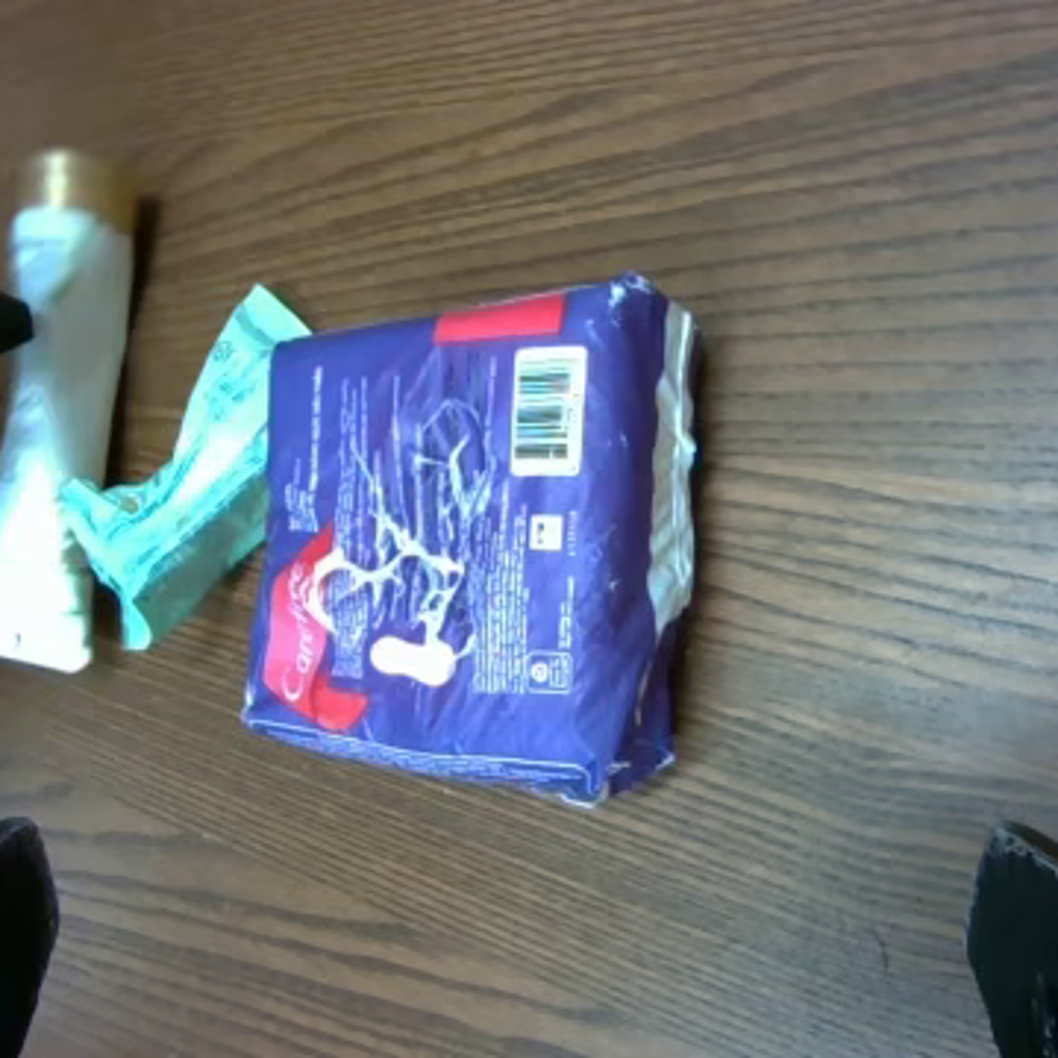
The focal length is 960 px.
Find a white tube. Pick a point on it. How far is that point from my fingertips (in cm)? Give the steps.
Where the fingertips would meet: at (503, 874), depth ≈ 9.5 cm
White tube: at (22, 601), depth ≈ 37.2 cm
Forward = object depth - fingertip depth = 37.2 - 9.5 = 27.7 cm
Right of the fingertips ≈ -18.9 cm
Down from the fingertips ≈ -0.5 cm
Straight-line distance = √(forward² + right² + down²) = √(27.7² + (-18.9)² + (-0.5)²) = 33.5 cm
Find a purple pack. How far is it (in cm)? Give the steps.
Location: (477, 430)
Edges: (458, 776), (496, 308)
Size in pixels = √((496 - 458)² + (776 - 308)²) = 470 px
Actual size ≈ 12.1 cm
Distance from the camera = focal length × actual size / size in pixels = 960 × 12.1 / 470 = 24.7 cm
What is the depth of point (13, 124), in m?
0.499
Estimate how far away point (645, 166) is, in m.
0.305
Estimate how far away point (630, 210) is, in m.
0.306
